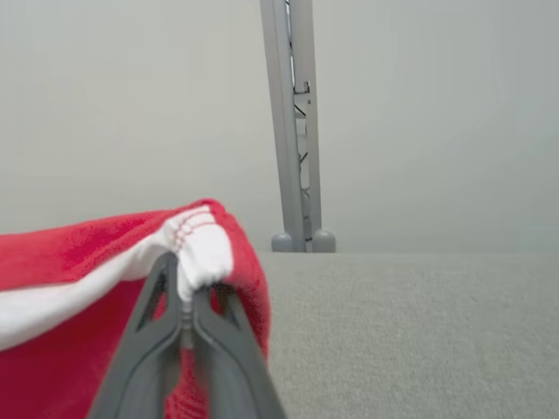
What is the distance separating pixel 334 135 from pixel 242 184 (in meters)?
0.176

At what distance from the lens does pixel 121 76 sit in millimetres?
720

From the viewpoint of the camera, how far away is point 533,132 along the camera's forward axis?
70.0 centimetres

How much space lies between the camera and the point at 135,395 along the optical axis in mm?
60

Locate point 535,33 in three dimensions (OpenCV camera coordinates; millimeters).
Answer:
(326, -228, 641)

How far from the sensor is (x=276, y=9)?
2.163 feet

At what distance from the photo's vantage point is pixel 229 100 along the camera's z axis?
0.722 metres

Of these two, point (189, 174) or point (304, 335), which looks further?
point (189, 174)

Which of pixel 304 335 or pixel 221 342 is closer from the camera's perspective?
pixel 221 342

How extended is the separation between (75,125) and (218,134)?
0.283 m

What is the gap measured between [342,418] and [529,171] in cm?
56.7

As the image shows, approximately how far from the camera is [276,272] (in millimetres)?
478

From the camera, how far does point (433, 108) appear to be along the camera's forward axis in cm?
70.1

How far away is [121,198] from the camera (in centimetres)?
83.1

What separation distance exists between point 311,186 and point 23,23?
0.589 m

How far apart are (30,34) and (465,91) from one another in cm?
71.0

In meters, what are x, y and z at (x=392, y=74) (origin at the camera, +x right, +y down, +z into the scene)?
(0.160, -0.197, 0.686)

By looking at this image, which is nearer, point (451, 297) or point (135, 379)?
point (135, 379)

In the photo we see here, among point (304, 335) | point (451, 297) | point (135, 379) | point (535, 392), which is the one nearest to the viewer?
point (135, 379)

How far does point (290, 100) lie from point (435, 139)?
22.6 centimetres

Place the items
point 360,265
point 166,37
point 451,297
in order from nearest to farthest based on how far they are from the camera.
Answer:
1. point 451,297
2. point 360,265
3. point 166,37

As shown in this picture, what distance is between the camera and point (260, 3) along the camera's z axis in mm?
654

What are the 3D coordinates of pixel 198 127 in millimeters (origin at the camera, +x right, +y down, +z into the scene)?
(-142, -144, 747)
